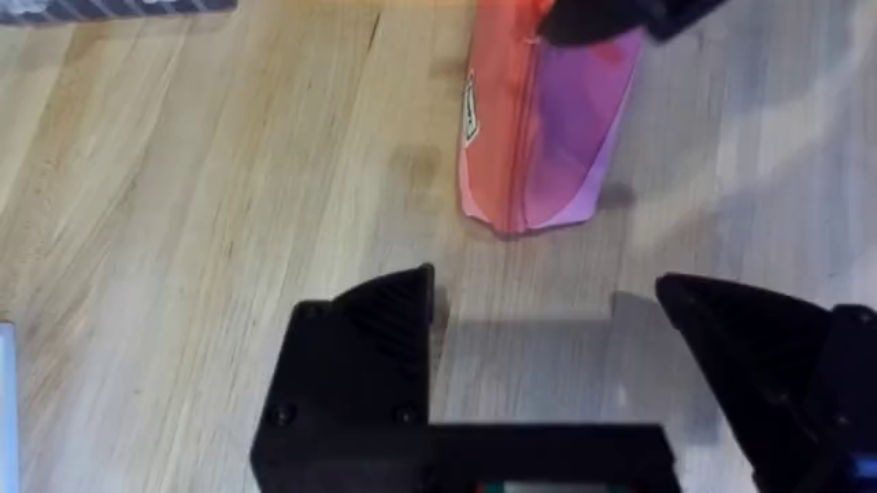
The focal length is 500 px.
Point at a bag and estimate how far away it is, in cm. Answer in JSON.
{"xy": [546, 91], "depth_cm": 22.7}
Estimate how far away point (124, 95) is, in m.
0.358
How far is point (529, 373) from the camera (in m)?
0.280
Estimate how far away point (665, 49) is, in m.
0.316
